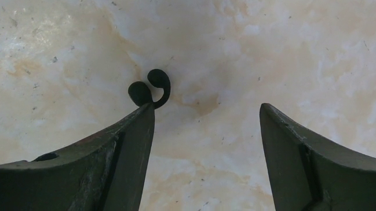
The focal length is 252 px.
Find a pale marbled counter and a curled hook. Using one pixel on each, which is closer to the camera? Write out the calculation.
Pale marbled counter: at (326, 20), depth ≈ 21.2 cm
Curled hook: at (146, 91), depth ≈ 16.4 cm
Depths: 16.4 < 21.2
Closer to the camera: curled hook
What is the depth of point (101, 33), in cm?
15.0
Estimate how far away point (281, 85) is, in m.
0.21
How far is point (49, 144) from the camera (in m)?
0.15
